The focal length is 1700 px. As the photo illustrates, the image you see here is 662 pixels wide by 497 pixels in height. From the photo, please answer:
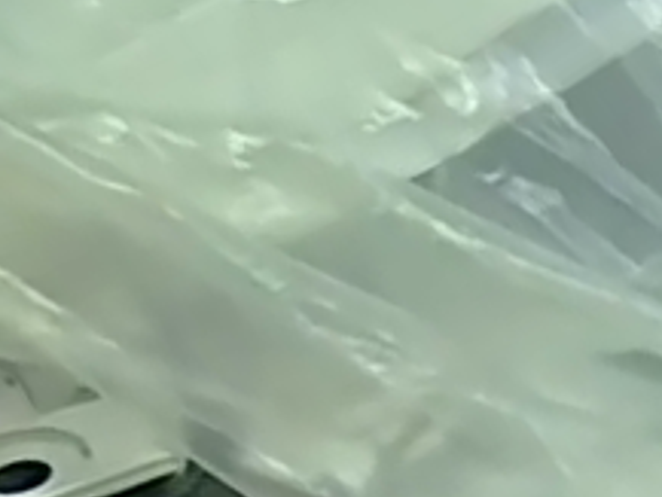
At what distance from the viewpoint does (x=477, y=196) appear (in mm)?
532

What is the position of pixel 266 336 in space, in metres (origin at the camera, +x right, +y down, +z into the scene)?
(-0.020, 0.028, 0.533)

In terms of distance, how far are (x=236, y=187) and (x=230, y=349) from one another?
5.2cm

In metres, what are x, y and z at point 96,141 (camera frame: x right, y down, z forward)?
(-0.075, -0.034, 0.548)

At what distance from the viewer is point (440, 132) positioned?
55.8cm

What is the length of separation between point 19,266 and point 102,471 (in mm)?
76

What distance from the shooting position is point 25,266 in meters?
0.544

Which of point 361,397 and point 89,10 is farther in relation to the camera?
point 89,10

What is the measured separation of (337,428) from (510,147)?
105 millimetres

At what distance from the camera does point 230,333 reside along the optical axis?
1.757ft

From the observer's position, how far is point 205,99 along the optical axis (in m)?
0.578

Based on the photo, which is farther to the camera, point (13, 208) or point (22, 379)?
point (22, 379)

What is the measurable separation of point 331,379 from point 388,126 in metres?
0.088

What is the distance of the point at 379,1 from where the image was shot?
556mm

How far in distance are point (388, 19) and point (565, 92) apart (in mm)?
63

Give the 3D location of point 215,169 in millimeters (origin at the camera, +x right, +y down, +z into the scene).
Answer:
(-37, -25, 547)

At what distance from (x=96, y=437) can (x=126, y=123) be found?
0.108m

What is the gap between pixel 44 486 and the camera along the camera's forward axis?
22.32 inches

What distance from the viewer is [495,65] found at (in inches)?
21.34

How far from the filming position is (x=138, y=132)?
549 mm
